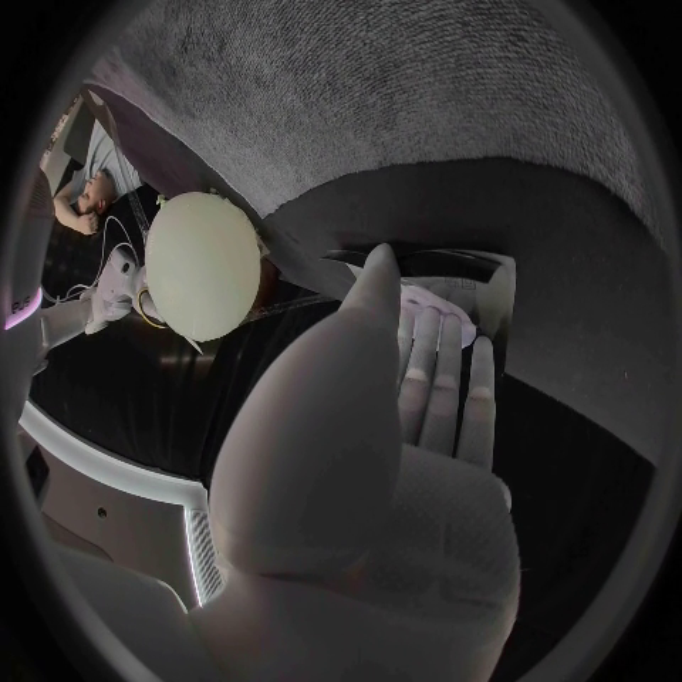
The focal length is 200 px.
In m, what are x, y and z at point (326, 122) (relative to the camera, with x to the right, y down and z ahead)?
(-0.007, -0.077, 0.065)

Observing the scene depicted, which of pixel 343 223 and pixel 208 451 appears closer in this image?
pixel 343 223

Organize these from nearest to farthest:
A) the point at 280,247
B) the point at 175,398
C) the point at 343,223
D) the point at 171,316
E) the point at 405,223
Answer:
the point at 405,223
the point at 343,223
the point at 171,316
the point at 280,247
the point at 175,398

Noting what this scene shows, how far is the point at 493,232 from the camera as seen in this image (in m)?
0.06

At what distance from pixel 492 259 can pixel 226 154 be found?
19.6 centimetres

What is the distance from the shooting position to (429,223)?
0.09 metres

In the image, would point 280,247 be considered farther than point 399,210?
Yes

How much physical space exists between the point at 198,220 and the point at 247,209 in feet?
0.21

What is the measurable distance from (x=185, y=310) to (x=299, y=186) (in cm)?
18.9

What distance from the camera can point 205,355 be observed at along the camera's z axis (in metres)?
1.11

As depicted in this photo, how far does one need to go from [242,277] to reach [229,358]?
125.3 cm

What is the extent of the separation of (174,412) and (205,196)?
142.3cm

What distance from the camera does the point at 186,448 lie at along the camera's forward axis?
1.10 meters

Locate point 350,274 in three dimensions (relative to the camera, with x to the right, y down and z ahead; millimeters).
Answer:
(8, -58, 209)

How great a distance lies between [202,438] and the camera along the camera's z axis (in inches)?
46.27

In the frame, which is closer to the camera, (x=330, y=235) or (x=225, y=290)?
(x=330, y=235)

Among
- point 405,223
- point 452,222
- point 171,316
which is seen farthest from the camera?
point 171,316

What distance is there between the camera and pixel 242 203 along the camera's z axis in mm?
200

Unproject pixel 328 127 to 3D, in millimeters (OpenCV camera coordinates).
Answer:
(-6, -76, 67)

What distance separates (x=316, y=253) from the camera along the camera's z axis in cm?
21.7

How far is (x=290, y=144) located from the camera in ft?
0.28

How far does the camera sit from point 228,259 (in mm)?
201

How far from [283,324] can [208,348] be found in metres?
0.59
